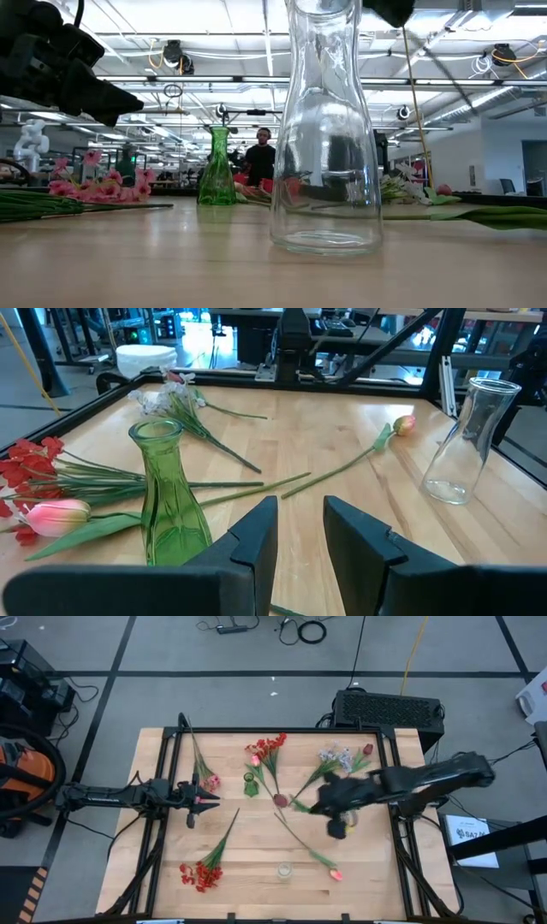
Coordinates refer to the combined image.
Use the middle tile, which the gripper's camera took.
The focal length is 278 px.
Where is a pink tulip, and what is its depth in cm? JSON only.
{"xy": [55, 516], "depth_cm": 24.5}
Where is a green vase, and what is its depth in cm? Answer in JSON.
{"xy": [167, 496], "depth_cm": 20.9}
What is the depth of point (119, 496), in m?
0.314
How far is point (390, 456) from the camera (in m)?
0.442
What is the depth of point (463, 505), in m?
0.342
